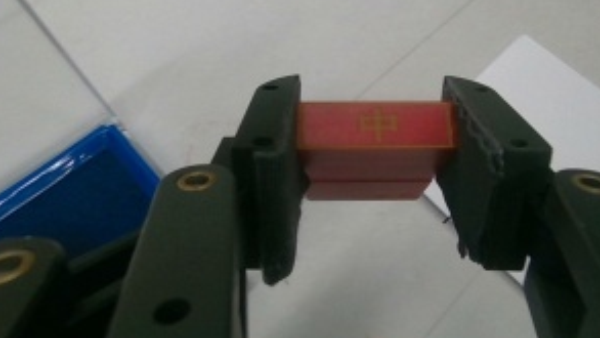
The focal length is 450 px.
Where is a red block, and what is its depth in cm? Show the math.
Location: (373, 146)
Opposite edges: (300, 151), (449, 151)
Span in pixels = 449 - 300 = 149 px
Physical span: about 2.9 cm
Depth = focal length * physical span / span in pixels = 450 * 2.9 / 149 = 8.8 cm
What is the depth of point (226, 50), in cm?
22.3
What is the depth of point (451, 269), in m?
0.181
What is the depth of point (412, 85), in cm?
21.9
